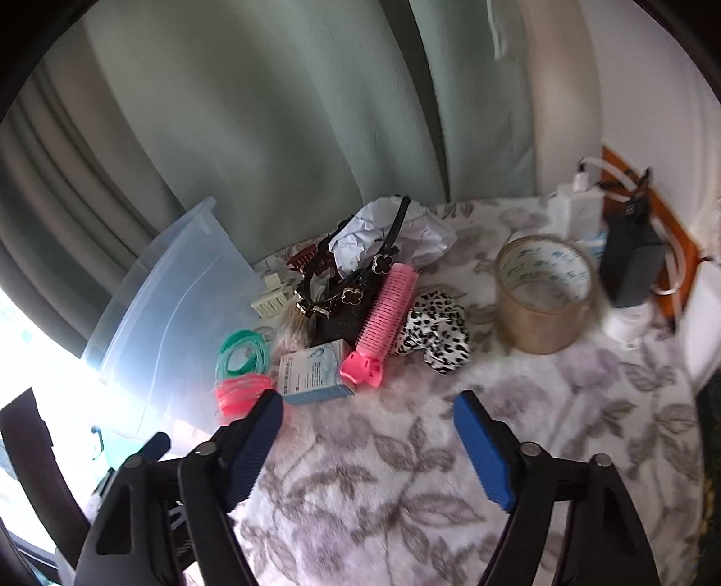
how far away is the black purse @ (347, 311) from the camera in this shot About 23.8 cm
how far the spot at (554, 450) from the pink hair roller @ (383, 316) About 16.3 cm
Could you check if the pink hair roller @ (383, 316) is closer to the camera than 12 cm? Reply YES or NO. NO
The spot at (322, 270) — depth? About 28.6 cm
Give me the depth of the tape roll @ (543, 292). About 20.2 cm
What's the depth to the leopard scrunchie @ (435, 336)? About 20.1 cm
